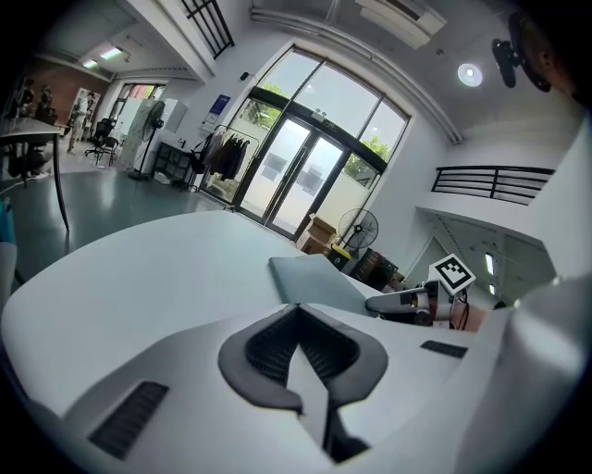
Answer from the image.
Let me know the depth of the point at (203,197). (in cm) 262.3 cm
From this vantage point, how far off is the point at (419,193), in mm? 2706 mm
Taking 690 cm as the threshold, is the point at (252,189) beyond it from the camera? no
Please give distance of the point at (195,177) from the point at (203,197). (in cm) 46.4 cm
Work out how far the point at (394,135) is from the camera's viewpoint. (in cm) 256.4 cm
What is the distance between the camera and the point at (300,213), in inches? 120.6 in
